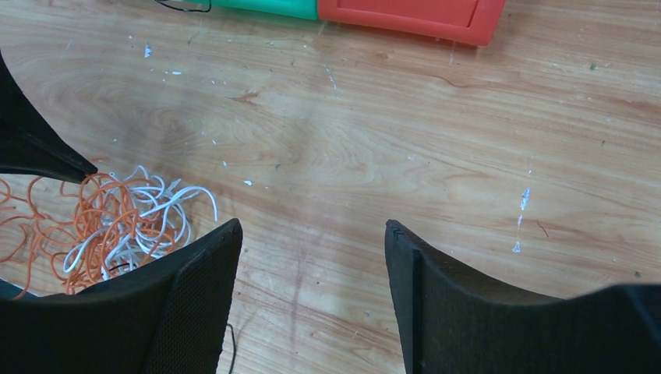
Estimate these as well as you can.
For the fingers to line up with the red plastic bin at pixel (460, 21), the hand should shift 90 mm right.
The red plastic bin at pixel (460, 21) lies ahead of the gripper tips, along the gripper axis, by 136 mm.
